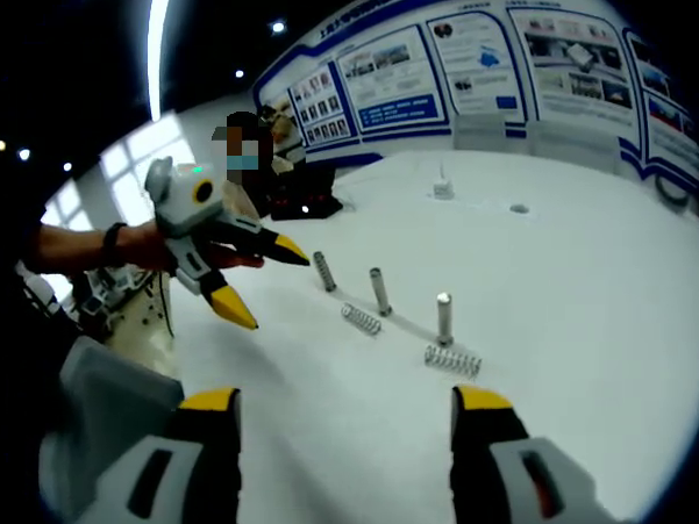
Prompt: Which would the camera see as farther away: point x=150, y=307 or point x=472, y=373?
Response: point x=150, y=307

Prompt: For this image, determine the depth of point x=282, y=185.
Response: about 67.6 centimetres

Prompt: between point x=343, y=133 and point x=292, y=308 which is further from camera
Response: point x=343, y=133

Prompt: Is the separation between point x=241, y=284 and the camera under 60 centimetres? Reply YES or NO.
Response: YES

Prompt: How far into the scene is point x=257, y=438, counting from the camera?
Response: about 16.9 centimetres

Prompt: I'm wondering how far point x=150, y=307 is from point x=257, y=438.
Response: about 321.1 centimetres

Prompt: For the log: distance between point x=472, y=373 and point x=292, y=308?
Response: about 23.9 centimetres

